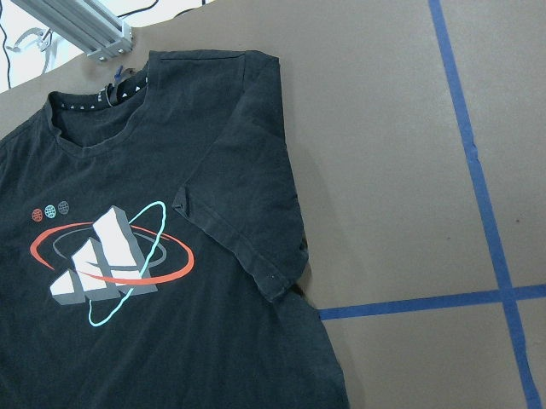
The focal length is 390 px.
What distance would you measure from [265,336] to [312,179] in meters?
0.162

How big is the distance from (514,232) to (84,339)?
0.462 m

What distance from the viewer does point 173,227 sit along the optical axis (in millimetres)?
449

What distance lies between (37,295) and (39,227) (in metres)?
0.091

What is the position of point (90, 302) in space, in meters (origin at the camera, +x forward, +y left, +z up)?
(0.470, 0.218, -0.119)

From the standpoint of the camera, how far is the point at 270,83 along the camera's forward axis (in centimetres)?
43.2

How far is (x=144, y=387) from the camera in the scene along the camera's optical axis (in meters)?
0.418

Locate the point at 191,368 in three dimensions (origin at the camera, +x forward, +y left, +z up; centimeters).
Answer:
(40.3, 8.4, -16.9)

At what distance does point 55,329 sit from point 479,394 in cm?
46.3

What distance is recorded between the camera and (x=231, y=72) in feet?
1.513

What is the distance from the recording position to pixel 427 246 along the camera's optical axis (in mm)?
346

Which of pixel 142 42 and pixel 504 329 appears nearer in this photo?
pixel 504 329

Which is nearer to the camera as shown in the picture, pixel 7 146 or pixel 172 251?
pixel 172 251

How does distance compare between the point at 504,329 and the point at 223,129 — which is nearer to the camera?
the point at 504,329

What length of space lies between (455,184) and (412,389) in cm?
17.9

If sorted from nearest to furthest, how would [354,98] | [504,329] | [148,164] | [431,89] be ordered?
[504,329] < [431,89] < [354,98] < [148,164]

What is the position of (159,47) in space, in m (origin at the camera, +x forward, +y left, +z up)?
(0.524, 0.152, 0.208)

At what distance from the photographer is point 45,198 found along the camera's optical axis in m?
0.535

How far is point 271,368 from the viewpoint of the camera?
371mm

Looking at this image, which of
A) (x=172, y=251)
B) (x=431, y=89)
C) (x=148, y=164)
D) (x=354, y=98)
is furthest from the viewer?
(x=148, y=164)

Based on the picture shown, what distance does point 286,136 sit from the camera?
1.391 ft

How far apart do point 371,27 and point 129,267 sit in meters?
0.379

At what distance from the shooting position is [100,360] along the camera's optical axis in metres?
0.447
